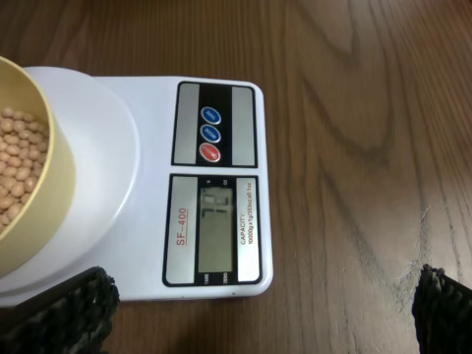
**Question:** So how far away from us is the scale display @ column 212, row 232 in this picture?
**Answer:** It's roughly 19.1 cm from the lens.

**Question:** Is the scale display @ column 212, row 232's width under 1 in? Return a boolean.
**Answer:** False

